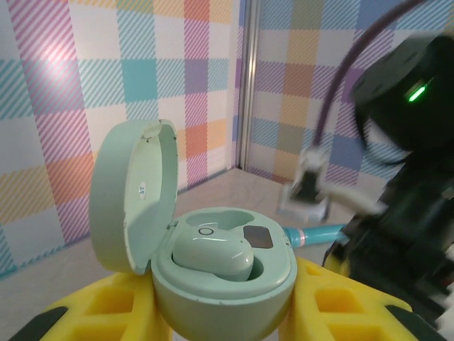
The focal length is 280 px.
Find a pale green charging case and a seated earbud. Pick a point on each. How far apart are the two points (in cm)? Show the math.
Pale green charging case: pixel (224, 309), depth ≈ 5.8 cm
Seated earbud: pixel (213, 256), depth ≈ 6.5 cm
Gap across the image ≈ 0.9 cm
Depth gap = 6.5 - 5.8 = 0.7 cm
Distance = √(gap across the image² + depth gap²) = √(0.9² + 0.7²) = 1.1 cm
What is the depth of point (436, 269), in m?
0.168
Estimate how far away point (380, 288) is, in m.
0.171
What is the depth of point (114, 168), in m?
0.056
